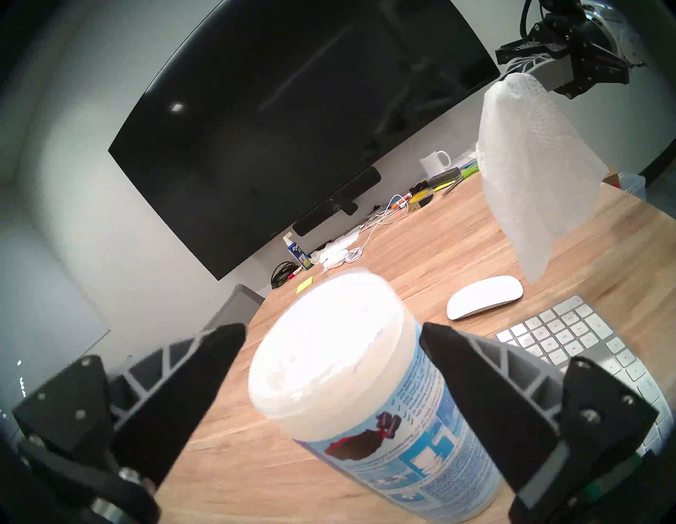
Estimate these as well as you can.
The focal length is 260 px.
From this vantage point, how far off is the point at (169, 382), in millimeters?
It's about 66 millimeters away.

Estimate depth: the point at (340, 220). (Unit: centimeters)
Roughly 130.0 centimeters.

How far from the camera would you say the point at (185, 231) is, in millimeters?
It's 1299 millimeters away.

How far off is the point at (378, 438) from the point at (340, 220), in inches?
I get 48.1 inches.

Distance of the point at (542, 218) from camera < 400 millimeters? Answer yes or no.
Yes

